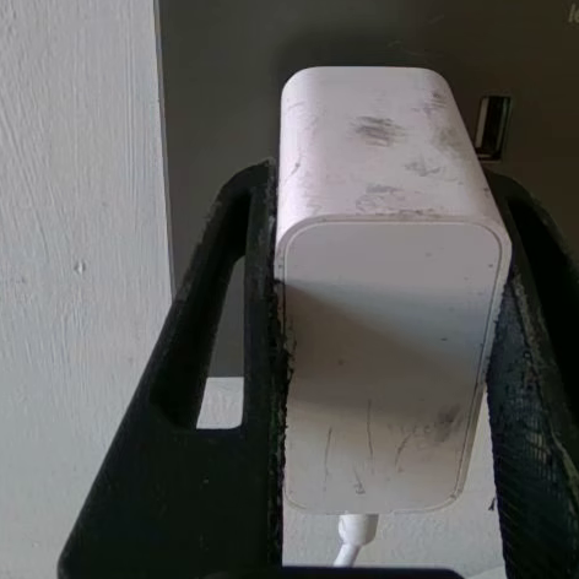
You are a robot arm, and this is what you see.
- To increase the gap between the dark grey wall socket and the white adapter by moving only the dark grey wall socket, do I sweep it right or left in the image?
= right
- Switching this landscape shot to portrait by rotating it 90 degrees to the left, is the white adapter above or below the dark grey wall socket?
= below
